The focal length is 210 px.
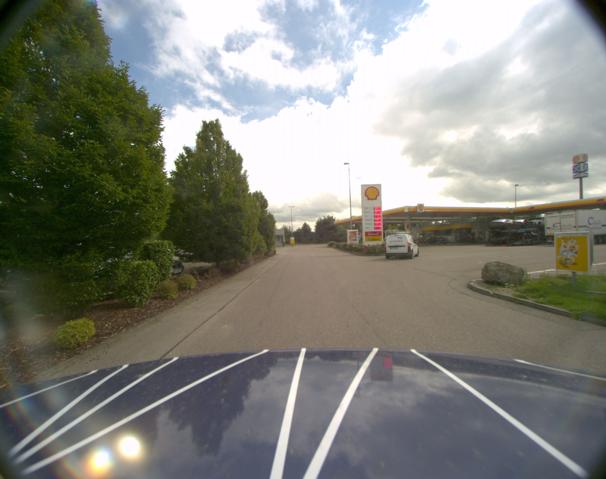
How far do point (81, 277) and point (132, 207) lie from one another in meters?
1.22

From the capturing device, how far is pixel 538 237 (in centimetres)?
2973

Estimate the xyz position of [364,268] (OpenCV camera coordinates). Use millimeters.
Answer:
(3383, 1458, 11879)

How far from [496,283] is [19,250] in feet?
33.7

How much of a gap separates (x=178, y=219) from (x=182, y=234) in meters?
0.61

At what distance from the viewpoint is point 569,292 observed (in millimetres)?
5113

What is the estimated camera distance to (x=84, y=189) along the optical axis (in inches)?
100

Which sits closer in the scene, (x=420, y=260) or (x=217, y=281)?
(x=217, y=281)

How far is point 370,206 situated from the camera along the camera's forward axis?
21812mm

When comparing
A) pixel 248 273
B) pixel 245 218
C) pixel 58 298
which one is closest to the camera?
pixel 58 298

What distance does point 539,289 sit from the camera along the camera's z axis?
221 inches

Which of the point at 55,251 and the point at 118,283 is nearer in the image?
the point at 55,251

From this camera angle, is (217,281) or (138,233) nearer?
(138,233)

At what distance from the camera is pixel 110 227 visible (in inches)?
119

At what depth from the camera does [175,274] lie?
7659 millimetres

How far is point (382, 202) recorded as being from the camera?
859 inches

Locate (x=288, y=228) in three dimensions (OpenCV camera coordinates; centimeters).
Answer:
(-530, -459, 7327)

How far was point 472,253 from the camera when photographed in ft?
60.7

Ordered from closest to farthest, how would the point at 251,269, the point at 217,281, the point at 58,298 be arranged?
the point at 58,298 < the point at 217,281 < the point at 251,269

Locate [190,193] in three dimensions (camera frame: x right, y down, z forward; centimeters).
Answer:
(-438, -184, 817)

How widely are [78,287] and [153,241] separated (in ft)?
3.95

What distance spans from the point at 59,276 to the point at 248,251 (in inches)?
256

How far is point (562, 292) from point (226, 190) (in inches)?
422
